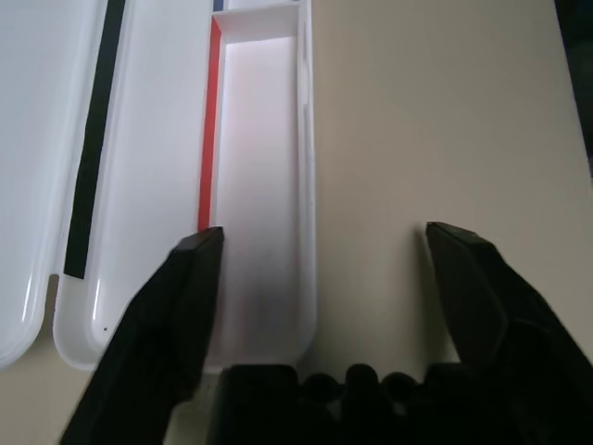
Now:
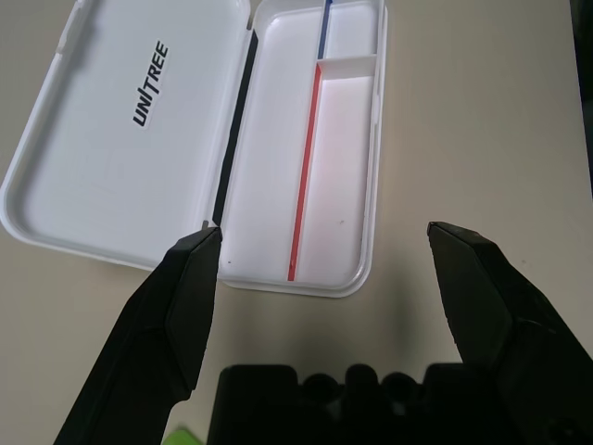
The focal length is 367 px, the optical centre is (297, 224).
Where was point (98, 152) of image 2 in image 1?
out of view
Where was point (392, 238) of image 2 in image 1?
[341, 273]
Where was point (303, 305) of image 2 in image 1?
hidden
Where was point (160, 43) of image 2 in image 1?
out of view
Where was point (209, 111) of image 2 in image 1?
[47, 96]
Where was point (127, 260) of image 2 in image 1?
out of view
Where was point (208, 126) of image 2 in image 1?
[46, 120]
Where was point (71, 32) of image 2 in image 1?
out of view
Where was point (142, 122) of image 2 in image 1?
out of view
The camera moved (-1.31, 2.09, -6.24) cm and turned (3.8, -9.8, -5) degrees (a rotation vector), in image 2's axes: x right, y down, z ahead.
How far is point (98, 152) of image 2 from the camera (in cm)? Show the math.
Same point in image 1: out of view, so can't triangulate
Depth ≈ 17.1 cm
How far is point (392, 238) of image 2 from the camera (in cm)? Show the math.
Same point in image 1: (341, 273)
Lens distortion: small
Without the rotation = (341, 273) rotated by (-3.8, 9.8, 5) degrees = (402, 307)
Disparity in y = 307 − 238 = 69 px
Pixels from centre = 307 − 224 = 83 px
Depth = (focal length × move down − pixels from centre × move ahead) ÷ disparity = (367 × 2.09 − 83 × (-6.24)) ÷ 69 = (767.03 − (-517.92)) ÷ 69 = 1284.95 ÷ 69 = 18.6 cm
